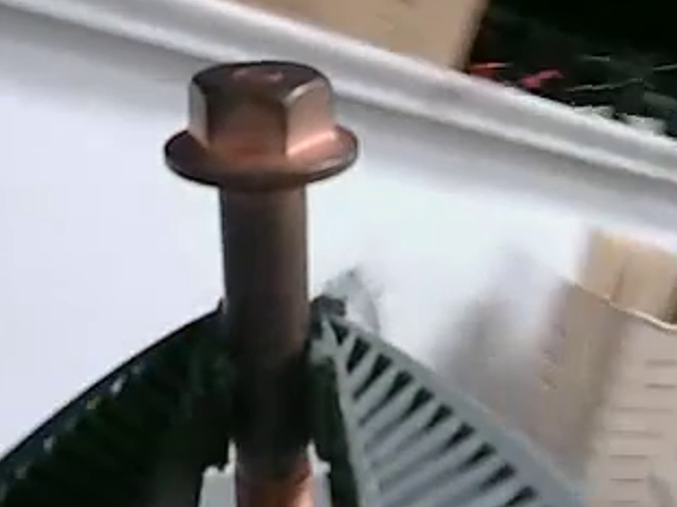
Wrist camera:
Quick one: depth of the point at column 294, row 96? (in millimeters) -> 108
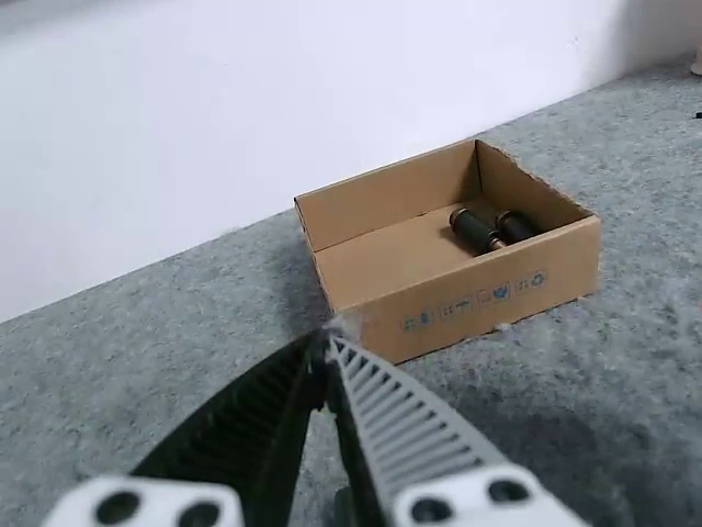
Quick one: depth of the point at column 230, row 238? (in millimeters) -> 464
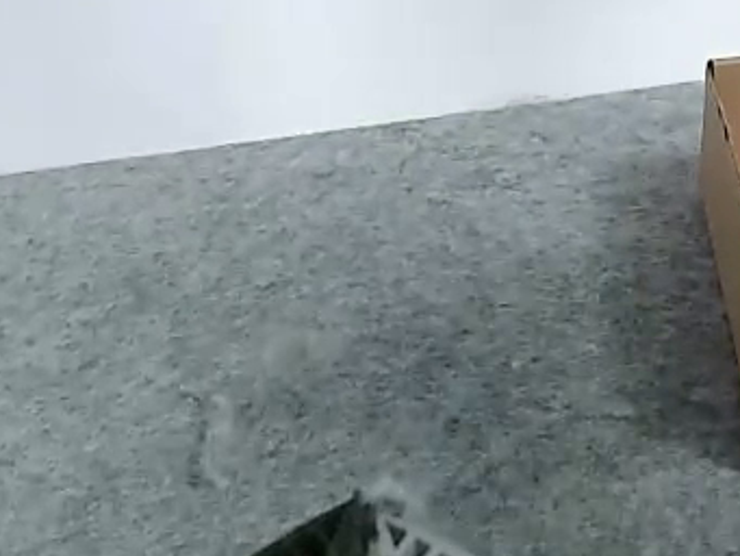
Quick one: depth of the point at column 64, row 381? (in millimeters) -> 340
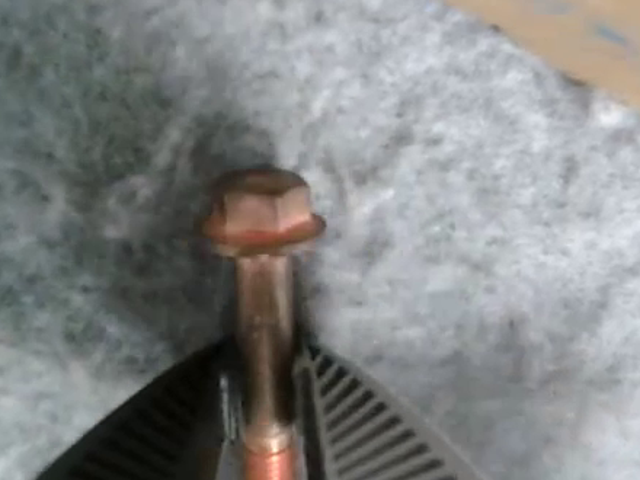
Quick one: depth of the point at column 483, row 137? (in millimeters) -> 127
